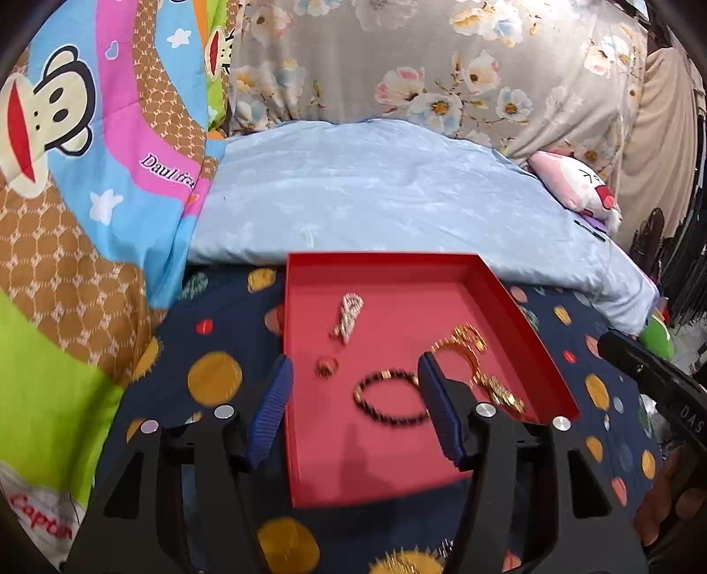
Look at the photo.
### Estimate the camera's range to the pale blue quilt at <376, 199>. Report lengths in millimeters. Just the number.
448

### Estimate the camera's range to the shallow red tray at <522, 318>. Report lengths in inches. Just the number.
9.8

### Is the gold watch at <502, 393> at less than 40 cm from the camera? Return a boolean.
true

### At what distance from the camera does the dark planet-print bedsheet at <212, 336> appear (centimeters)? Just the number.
24.8

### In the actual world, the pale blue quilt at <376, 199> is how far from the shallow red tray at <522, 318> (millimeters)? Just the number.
305

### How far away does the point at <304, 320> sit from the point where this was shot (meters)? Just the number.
0.277

